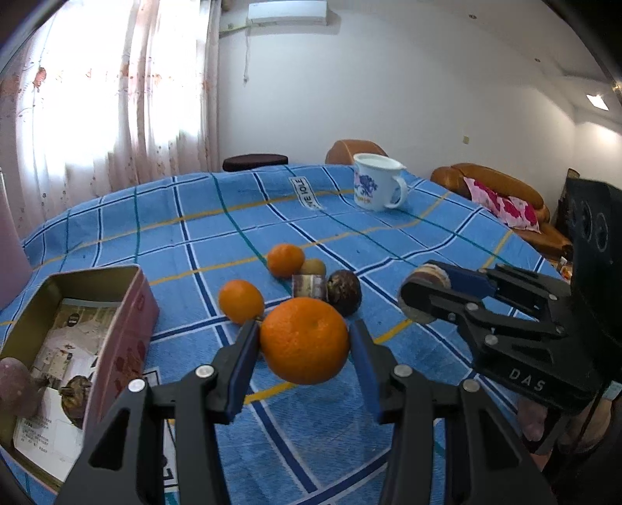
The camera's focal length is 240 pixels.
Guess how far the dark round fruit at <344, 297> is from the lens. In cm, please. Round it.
~19cm

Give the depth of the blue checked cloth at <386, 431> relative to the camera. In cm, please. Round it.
~11cm

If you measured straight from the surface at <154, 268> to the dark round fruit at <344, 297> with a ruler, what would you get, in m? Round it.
~0.22m

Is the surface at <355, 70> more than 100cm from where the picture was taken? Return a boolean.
True

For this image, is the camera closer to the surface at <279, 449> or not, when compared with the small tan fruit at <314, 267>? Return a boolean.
True

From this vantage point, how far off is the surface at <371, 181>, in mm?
~402mm

